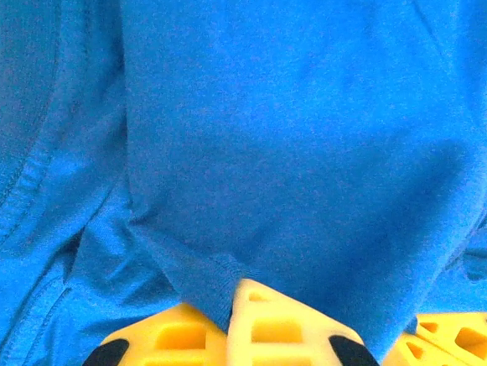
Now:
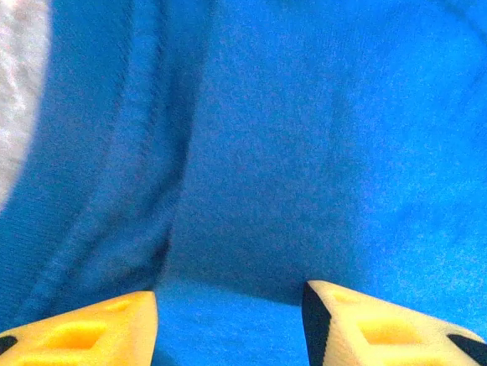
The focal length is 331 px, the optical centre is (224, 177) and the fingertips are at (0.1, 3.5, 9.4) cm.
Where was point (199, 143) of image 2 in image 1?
[130, 41]
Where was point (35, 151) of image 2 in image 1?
out of view
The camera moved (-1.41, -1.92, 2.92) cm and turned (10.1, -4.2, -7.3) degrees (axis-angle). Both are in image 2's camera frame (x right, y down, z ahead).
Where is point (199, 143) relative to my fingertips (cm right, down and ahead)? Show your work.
Same point in image 1: (130, 41)
Lens distortion: small
Without the rotation = (130, 41) rotated by (-10.1, 4.2, 7.3) degrees = (173, 98)
Disparity in y = 98 - 143 = -45 px
Pixels from centre = 98 - 177 = -79 px
Depth = (focal length × move down - pixels from centre × move ahead) / disparity = (331 × (-1.92) - (-79) × 2.92) / (-45) = (-635.52 - (-230.68)) / (-45) = -404.84 / (-45) = 9.0 cm
Right of the camera = (x - centre x) × depth / focal length = (199 - 224) × 9.0 / 331 = -0.7 cm
Down from the camera = (y - centre y) × depth / focal length = (143 - 177) × 9.0 / 331 = -0.9 cm
Offset = (right, down, depth) - fingertips = (-0.7, -0.9, 9.0) - (0.1, 3.5, 9.4) = (-0.8, -4.4, -0.4) cm
Between the fingers? no
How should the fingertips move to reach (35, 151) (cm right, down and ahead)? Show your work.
Same point in image 1: out of view, so can't triangulate
Depth by eye ≈ 7.8 cm
Right of the camera = (x - centre x) × depth / focal length = (35 - 224) × 7.8 / 331 = -4.5 cm
Down from the camera = (y - centre y) × depth / focal length = (151 - 177) × 7.8 / 331 = -0.6 cm
Offset = (right, down, depth) - fingertips = (-4.5, -0.6, 7.8) - (0.1, 3.5, 9.4) = (-4.6, -4.1, -1.6) cm
Between the fingers? no
